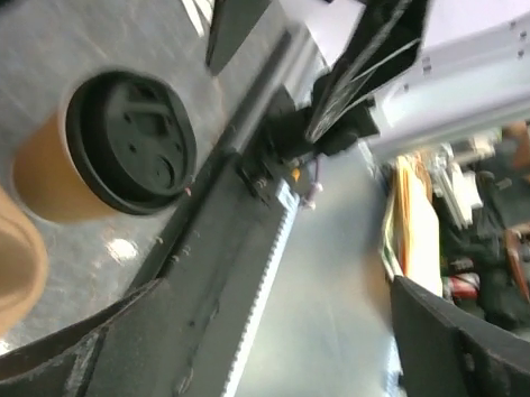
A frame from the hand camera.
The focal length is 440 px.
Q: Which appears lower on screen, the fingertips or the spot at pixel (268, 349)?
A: the spot at pixel (268, 349)
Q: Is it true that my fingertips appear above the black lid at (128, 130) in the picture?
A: no
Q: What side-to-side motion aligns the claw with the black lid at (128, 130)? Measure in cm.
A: 8.3 centimetres left
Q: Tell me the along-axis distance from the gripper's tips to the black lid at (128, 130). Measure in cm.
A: 11.5 centimetres
